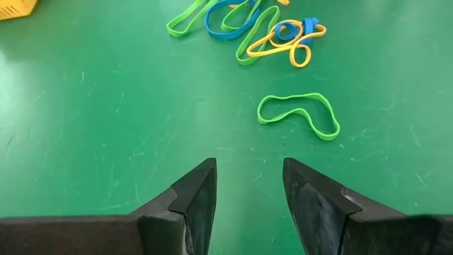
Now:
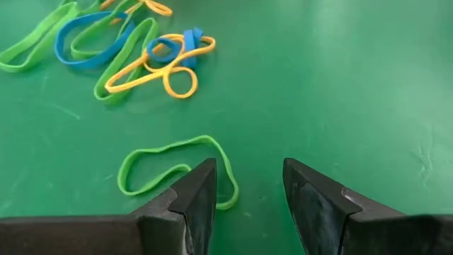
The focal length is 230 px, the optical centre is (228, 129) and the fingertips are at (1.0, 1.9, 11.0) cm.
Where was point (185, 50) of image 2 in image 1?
[305, 33]
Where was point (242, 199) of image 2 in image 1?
[339, 135]
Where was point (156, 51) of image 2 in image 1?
[281, 31]
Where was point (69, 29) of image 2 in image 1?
[214, 8]
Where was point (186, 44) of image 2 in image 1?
[305, 29]
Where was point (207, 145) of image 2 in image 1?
[315, 100]
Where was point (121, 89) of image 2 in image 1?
[257, 55]
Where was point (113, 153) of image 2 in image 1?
[249, 96]
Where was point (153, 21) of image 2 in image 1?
[277, 9]
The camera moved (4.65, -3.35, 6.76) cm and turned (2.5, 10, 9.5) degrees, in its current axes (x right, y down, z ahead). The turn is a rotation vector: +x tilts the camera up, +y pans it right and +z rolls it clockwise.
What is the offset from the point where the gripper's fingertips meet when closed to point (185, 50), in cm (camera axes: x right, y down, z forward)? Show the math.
Same point in image 1: (305, 33)
Lens distortion: small
Corrected for the turn = (305, 33) rotated by (-2.5, -10, -9.5) degrees = (247, 40)
Parallax in x = 247 - 185 = 62 px
Pixels from centre = 247 - 228 = 19 px
Depth = (focal length * move right - pixels from centre * move ahead) / parallax = (230 * 4.65 - 19 * 6.76) / 62 = (1069.5 - 128.44) / 62 = 941.06 / 62 = 15.2 cm
Right of the camera = (x - centre x) * depth / focal length = (185 - 228) * 15.2 / 230 = -2.8 cm
Down from the camera = (y - centre y) * depth / focal length = (50 - 129) * 15.2 / 230 = -5.2 cm
From the fingertips = (right, down, depth) - fingertips = (-2.8, -5.2, 15.2) - (1.0, 1.9, 11.0) = (-3.8, -7.1, 4.2) cm
If I closed now, would that point be between the fingertips? no
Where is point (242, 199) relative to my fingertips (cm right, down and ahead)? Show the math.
Same point in image 1: (339, 135)
Lens distortion: small
Corrected for the turn = (339, 135) rotated by (-2.5, -10, -9.5) degrees = (293, 130)
Parallax in y = 130 - 199 = -69 px
Pixels from centre = 130 - 129 = 1 px
Depth = (focal length * move down - pixels from centre * move ahead) / parallax = (230 * (-3.35) - 1 * 6.76) / (-69) = (-770.5 - 6.76) / (-69) = -777.26 / (-69) = 11.3 cm
Right of the camera = (x - centre x) * depth / focal length = (242 - 228) * 11.3 / 230 = 0.7 cm
Down from the camera = (y - centre y) * depth / focal length = (199 - 129) * 11.3 / 230 = 3.4 cm
From the fingertips = (right, down, depth) - fingertips = (0.7, 3.4, 11.3) - (1.0, 1.9, 11.0) = (-0.3, 1.5, 0.3) cm
If I closed now, would that point be between the fingertips? maybe
